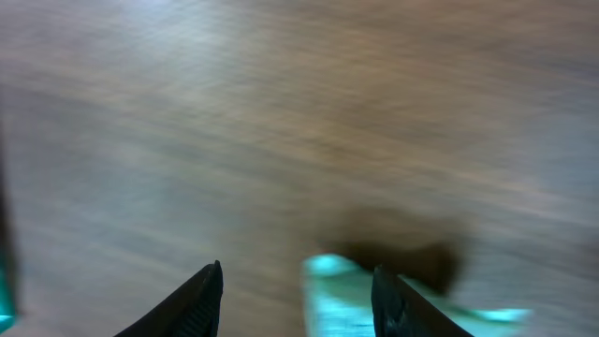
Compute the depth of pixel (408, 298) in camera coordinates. 70mm
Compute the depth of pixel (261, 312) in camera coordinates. 161mm
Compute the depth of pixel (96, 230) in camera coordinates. 165mm
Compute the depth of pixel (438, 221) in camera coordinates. 127mm
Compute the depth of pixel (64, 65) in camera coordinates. 138mm
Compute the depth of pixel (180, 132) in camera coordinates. 137mm
